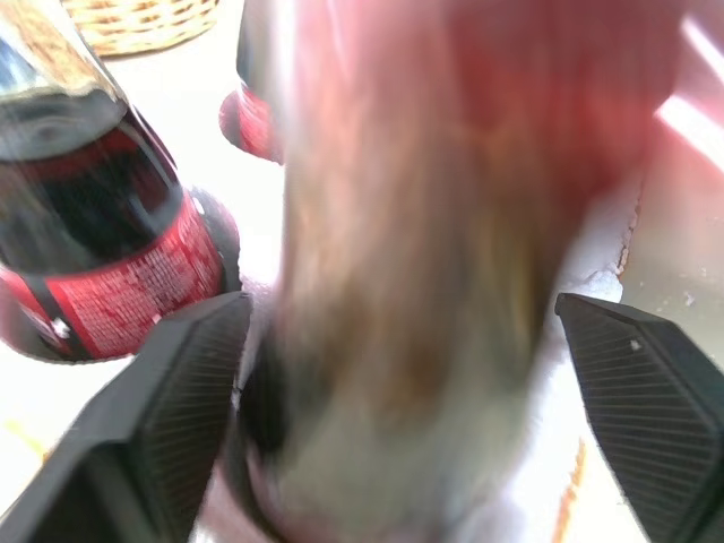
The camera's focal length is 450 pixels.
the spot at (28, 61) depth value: 8.7 cm
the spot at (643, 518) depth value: 7.1 cm
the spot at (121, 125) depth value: 10.2 cm
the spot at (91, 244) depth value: 10.1 cm
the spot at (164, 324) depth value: 7.6 cm
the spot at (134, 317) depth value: 11.3 cm
